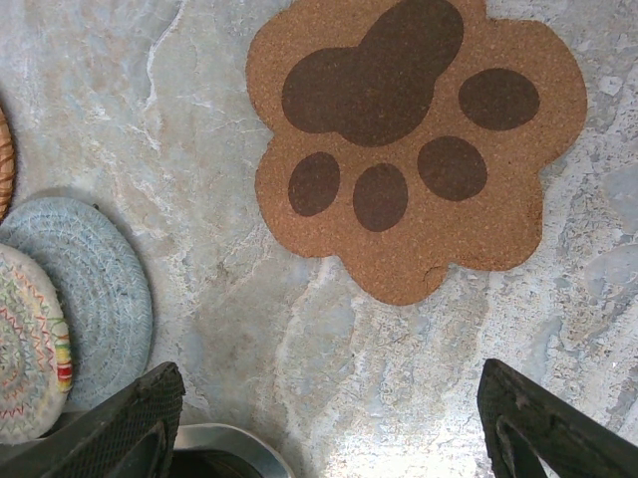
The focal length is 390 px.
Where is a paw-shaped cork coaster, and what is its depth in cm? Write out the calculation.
Location: (417, 115)
Endpoints: (267, 152), (564, 152)
Apparent size = 564 - 267 = 297 px
Actual size ≈ 10.4 cm
Distance from the camera = focal length * actual size / apparent size = 390 * 10.4 / 297 = 13.7 cm
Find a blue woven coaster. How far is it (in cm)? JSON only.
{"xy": [90, 261], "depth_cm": 18.9}
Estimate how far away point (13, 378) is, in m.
0.201
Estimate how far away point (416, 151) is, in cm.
13.7
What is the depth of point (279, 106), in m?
0.151
